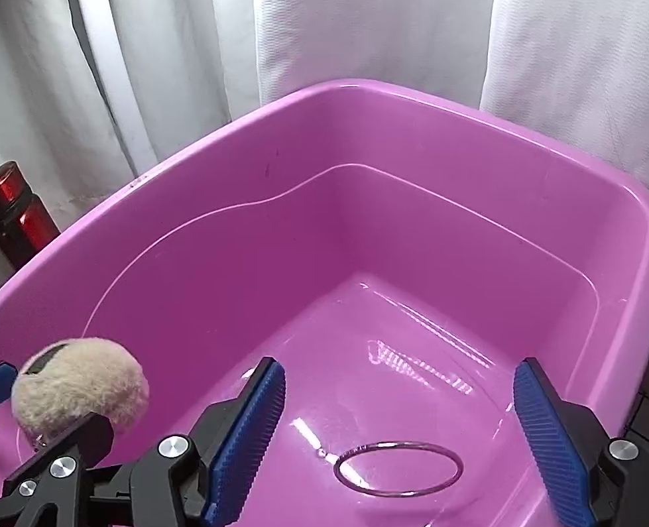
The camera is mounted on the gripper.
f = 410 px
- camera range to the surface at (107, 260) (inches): 8.6
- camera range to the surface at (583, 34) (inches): 5.7
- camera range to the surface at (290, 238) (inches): 12.4
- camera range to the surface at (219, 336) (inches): 12.0
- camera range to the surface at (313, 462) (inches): 10.8
